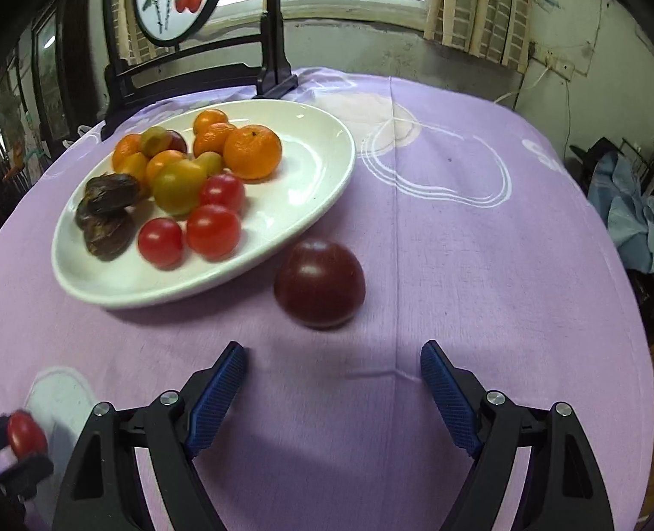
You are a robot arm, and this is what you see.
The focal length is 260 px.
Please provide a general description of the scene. A white oval plate holding small, colorful produce, including red, orange and dark brown pieces, rests on a round table with a lavender cloth. A dark reddish-purple round fruit lies on the cloth beside the plate, and two black gripper fingers with blue ridged pads extend from the bottom of the view. A black stand, patterned curtains and a pale wall are visible in the background.
What's the distance to the dark purple plum seen at (319,283) from the camera position? 106 mm
How far does the plate seen at (319,163) lie from the point of view of this shot? 191 mm
Can you tell how far pixel (384,252) is from the camera? 153 mm
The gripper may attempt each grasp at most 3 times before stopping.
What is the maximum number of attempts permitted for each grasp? 3 attempts.
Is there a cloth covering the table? Yes, there is.
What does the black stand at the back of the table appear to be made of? It appears to be made of wood painted black.
